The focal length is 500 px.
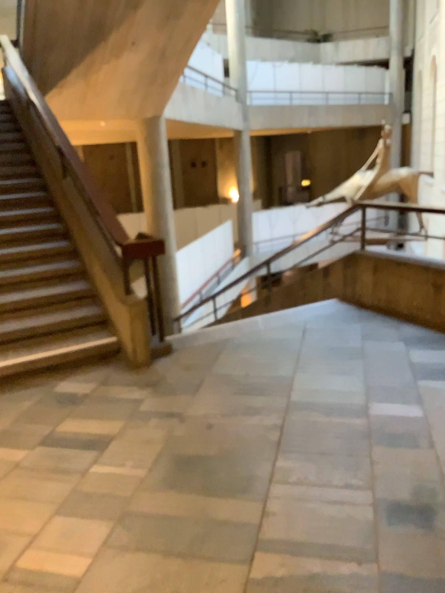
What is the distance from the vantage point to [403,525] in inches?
79.1

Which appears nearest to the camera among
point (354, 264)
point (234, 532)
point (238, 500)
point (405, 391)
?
point (234, 532)

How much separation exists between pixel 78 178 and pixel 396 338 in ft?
9.48

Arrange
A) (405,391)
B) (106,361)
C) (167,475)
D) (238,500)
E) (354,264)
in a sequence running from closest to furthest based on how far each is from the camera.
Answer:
(238,500), (167,475), (405,391), (106,361), (354,264)

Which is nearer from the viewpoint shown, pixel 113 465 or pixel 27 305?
pixel 113 465

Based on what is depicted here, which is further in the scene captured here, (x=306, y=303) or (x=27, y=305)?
(x=306, y=303)

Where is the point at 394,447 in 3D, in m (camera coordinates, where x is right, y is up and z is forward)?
(0.87, -0.79, 2.54)

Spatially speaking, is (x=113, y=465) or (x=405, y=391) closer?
(x=113, y=465)

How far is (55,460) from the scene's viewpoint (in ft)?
8.63

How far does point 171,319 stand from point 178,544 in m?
2.23

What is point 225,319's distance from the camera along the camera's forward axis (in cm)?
475

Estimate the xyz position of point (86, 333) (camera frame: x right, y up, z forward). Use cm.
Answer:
(-109, -35, 404)

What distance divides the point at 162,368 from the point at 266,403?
3.14ft

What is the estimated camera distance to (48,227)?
15.8 feet

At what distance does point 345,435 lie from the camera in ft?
8.76

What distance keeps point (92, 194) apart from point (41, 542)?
109 inches

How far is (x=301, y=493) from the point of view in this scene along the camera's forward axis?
2.25 metres

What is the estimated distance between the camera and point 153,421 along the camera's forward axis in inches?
116

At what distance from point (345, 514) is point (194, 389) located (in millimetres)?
1445

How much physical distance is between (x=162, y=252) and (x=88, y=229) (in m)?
0.83

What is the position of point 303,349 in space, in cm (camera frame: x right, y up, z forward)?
(63, -46, 388)

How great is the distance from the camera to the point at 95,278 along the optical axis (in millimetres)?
3865

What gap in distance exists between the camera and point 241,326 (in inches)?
178
